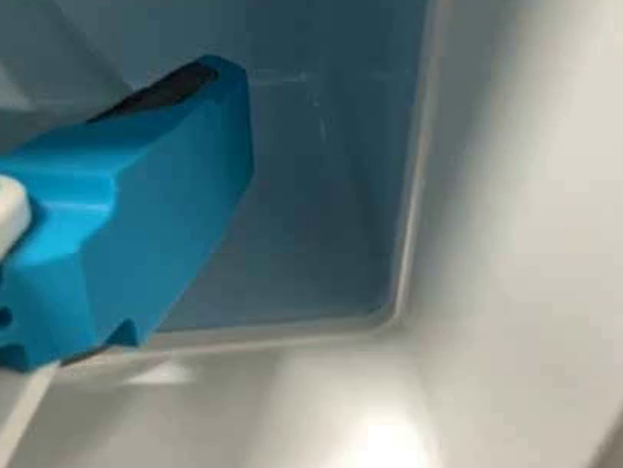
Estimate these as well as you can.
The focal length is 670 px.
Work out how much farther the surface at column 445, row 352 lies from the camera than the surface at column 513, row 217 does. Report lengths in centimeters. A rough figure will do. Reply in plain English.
By about 4 centimetres.

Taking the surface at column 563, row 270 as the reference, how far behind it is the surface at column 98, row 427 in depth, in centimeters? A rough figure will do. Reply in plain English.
My estimate is 7 centimetres.

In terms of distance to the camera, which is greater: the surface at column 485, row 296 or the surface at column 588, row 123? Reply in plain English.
The surface at column 485, row 296 is the farther one.

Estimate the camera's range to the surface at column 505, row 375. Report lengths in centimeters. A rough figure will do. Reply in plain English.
I'd estimate 12 centimetres.

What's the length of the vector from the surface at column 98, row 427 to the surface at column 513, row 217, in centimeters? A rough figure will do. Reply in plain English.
It comes to 11 centimetres.

